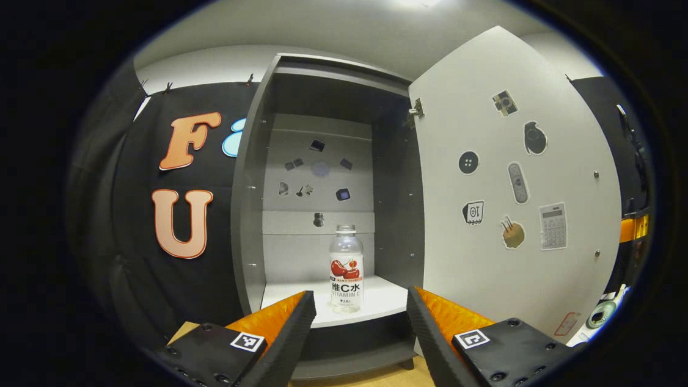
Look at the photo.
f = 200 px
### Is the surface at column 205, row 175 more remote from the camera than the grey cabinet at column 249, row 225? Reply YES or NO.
YES.

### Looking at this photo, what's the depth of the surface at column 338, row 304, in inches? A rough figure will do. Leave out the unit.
13

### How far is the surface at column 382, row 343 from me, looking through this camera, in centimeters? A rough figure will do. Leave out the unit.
39

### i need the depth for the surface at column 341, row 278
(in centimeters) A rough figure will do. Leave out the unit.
32

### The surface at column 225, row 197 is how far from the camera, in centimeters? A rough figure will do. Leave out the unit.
65

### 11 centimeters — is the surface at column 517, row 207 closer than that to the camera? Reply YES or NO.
NO.

